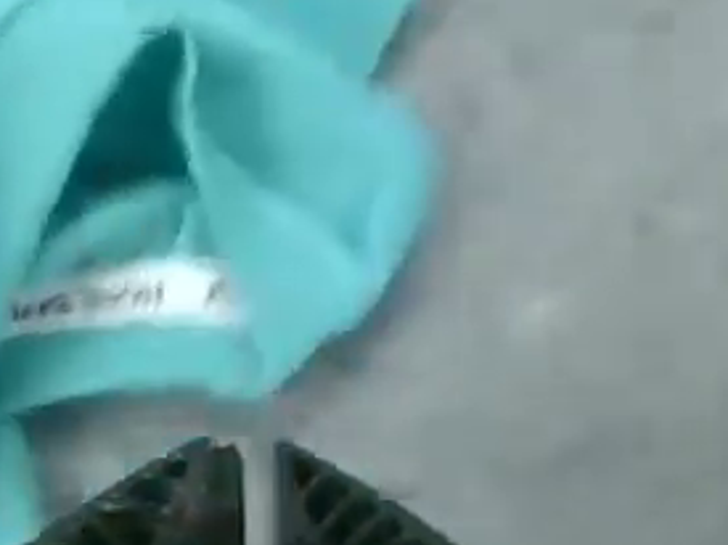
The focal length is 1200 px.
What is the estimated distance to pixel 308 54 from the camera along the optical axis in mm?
205

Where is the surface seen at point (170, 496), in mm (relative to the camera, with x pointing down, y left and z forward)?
(23, 20, 123)

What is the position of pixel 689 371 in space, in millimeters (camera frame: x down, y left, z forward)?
(18, -60, 223)

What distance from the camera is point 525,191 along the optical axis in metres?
0.215

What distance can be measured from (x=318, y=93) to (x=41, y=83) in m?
0.047

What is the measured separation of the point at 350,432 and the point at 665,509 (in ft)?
0.202

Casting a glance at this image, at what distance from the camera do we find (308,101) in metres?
0.204

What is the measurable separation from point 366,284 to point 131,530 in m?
0.095

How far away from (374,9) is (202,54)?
31 mm

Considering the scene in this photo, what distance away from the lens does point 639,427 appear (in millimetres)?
222

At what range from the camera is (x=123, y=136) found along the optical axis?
19.8cm

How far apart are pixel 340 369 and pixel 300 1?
0.209ft

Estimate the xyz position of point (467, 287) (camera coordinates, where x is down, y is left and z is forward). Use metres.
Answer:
(0.003, -0.018, 0.215)

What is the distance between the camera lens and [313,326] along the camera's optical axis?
20.5cm

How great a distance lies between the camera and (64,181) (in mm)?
198

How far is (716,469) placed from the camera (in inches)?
8.88

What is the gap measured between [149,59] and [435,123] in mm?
51

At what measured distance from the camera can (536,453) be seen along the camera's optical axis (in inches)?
8.62
